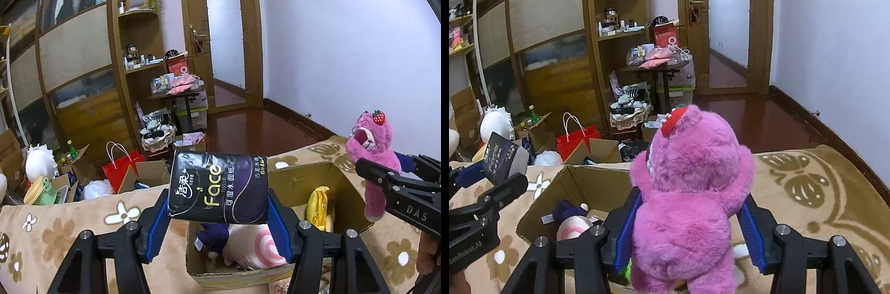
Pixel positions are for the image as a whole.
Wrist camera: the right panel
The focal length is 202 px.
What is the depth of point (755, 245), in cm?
7.2
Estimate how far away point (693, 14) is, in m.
1.530
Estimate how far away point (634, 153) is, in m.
1.040
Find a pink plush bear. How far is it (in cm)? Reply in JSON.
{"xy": [691, 200], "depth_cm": 9.0}
